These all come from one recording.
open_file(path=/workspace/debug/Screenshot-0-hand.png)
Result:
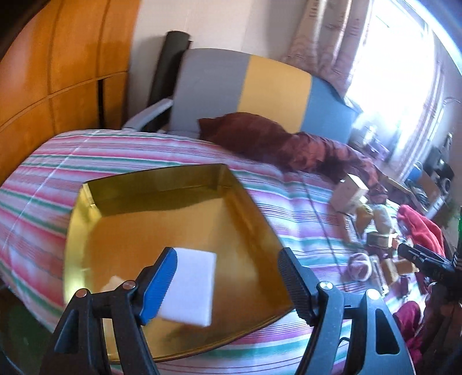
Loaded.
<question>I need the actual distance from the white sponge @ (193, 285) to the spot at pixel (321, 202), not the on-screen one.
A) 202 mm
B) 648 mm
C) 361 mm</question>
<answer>C</answer>
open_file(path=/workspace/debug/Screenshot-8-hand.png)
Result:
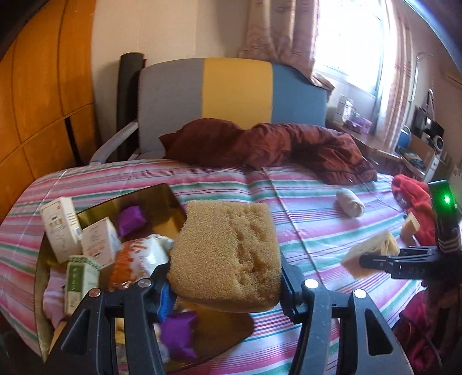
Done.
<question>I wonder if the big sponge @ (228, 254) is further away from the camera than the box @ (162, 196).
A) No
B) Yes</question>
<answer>A</answer>
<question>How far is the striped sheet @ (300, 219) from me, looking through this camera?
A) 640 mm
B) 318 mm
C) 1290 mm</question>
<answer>B</answer>
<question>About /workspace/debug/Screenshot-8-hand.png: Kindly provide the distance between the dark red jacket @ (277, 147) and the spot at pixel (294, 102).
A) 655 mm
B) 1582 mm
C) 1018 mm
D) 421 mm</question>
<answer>A</answer>
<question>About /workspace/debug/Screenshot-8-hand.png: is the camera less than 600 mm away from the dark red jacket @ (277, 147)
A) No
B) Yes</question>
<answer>B</answer>
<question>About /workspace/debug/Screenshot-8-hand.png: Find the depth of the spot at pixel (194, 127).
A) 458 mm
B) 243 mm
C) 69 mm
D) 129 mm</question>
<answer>A</answer>
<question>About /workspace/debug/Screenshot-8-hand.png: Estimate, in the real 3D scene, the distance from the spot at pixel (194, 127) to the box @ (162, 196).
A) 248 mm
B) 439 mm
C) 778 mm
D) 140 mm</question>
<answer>A</answer>
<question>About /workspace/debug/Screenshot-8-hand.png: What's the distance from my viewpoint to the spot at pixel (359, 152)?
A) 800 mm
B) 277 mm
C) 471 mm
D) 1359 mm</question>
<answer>C</answer>
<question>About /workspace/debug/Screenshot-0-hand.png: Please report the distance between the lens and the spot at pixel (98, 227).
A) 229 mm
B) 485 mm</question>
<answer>A</answer>
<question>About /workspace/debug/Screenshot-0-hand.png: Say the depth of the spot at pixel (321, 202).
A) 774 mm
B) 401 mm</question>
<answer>B</answer>
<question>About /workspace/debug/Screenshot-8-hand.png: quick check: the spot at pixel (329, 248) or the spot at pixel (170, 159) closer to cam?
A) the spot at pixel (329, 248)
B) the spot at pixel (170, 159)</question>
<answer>A</answer>
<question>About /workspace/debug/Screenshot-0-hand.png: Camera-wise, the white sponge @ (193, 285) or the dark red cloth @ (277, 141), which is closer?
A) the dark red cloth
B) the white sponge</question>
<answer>B</answer>
